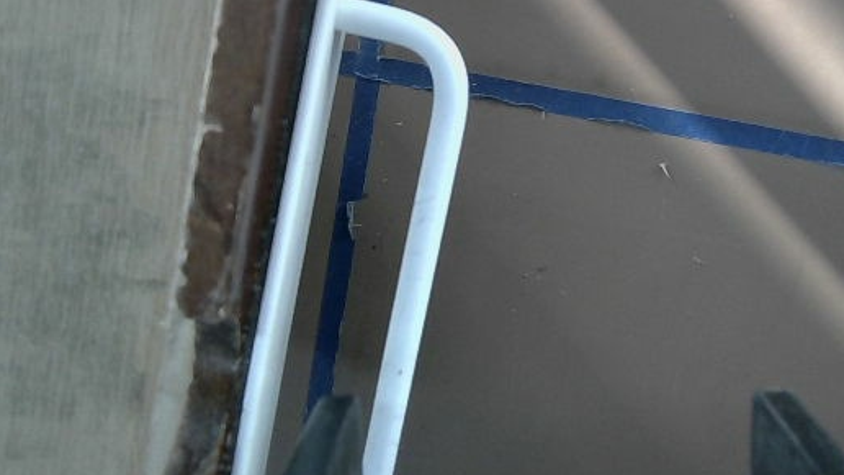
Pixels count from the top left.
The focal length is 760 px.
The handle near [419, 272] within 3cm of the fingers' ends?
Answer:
No
